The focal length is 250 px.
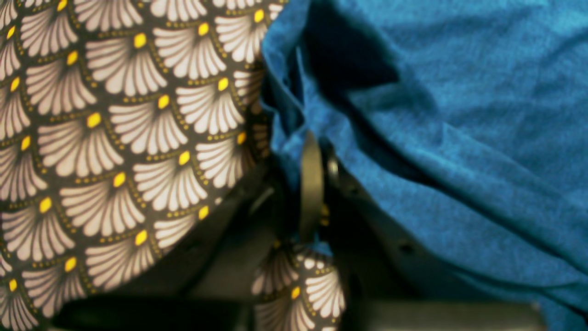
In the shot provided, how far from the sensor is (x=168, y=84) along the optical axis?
0.12m

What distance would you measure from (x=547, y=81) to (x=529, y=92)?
1.6 centimetres

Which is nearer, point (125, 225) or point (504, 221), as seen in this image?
point (125, 225)

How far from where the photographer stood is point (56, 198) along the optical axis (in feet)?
0.34

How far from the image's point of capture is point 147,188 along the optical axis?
112mm

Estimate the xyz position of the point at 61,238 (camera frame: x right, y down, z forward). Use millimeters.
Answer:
(-100, 30, 104)

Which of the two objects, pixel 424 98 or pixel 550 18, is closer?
pixel 424 98

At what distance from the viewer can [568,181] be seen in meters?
0.15

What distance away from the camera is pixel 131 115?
0.363 feet

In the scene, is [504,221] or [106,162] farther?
[504,221]

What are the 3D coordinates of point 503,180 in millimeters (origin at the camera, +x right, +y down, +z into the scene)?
(115, 7, 138)

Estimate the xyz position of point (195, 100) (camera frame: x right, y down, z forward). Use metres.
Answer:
(-0.049, -0.032, 0.118)

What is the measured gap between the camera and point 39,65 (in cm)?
10.3

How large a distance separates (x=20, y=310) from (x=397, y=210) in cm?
17.1

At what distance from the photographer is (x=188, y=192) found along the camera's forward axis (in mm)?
116

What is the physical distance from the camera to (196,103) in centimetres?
11.8

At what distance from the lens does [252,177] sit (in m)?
0.09

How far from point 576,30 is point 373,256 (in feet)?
0.69

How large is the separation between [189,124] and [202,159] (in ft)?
0.06

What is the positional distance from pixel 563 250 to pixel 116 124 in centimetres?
24.1

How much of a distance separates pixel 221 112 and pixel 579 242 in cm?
21.1
